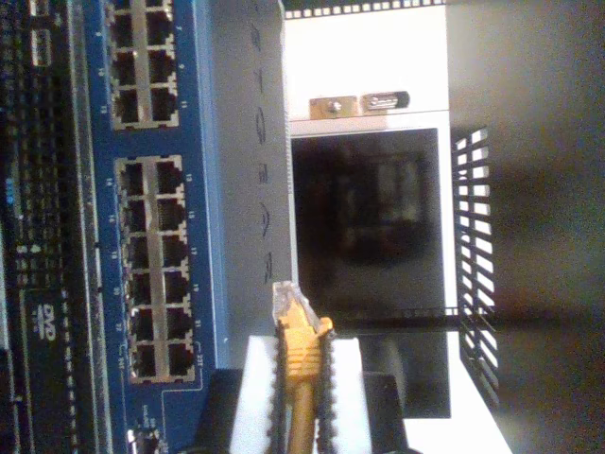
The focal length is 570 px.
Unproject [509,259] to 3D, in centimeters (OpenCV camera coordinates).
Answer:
(13.2, 2.3, 38.1)

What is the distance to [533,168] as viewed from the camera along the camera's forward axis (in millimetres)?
325

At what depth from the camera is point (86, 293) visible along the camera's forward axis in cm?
21.6

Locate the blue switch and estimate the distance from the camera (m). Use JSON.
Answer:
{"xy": [236, 188], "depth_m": 0.267}

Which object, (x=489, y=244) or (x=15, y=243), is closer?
(x=15, y=243)

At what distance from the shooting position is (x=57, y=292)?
216 mm

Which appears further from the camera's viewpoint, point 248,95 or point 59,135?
point 248,95

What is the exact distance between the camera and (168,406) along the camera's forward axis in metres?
0.226

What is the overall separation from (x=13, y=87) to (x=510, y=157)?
0.287 m

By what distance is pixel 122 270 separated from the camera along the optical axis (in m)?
0.224

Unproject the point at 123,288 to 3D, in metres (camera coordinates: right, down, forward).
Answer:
(-0.072, 0.025, 0.225)

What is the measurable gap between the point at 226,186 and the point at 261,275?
84 mm

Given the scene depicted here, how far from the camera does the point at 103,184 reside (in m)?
0.222

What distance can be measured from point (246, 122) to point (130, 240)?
100mm

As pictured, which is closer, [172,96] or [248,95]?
[172,96]

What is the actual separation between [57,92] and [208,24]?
0.063m

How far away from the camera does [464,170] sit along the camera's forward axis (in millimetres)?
543

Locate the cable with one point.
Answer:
[298,363]

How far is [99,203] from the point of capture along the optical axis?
0.731 ft
